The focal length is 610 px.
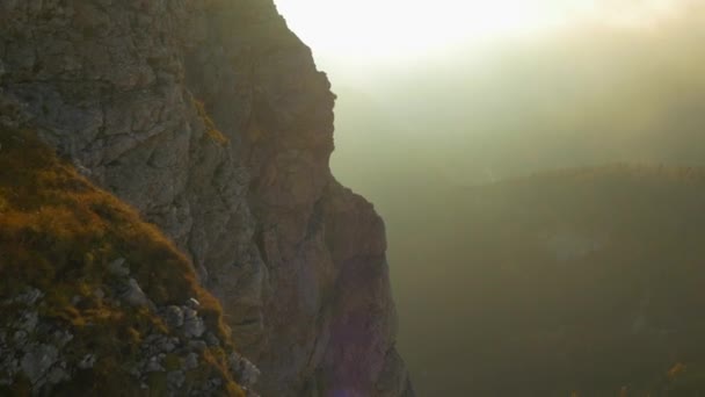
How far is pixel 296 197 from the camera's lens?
52.8 metres

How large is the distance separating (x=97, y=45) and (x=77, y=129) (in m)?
5.54

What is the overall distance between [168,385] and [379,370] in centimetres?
4630

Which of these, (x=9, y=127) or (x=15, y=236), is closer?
(x=15, y=236)

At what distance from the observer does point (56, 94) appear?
28766 millimetres

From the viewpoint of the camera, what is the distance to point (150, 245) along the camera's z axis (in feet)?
74.4

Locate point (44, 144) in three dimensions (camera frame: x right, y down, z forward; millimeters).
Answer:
(-13028, -2282, 25625)

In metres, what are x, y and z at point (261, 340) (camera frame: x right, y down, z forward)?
(-6.55, 10.23, 43.59)

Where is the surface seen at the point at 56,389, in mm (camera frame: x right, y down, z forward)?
(-8394, 5404, 17156)

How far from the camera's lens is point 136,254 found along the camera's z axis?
2208cm

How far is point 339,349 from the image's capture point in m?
60.6

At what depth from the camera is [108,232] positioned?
2203 centimetres

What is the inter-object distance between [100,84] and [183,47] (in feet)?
39.9

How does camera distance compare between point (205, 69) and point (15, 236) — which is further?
point (205, 69)

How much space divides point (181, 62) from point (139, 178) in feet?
35.7

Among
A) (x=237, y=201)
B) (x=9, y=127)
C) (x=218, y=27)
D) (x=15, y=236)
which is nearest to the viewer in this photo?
(x=15, y=236)

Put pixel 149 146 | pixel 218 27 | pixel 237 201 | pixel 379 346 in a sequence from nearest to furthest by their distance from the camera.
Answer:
pixel 149 146
pixel 237 201
pixel 218 27
pixel 379 346

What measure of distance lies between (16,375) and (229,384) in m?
6.38

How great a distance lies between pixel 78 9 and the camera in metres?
31.0

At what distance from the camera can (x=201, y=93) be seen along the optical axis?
4422 centimetres

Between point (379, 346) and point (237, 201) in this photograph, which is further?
point (379, 346)

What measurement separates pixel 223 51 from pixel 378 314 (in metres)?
30.8

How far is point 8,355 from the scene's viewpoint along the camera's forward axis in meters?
17.0
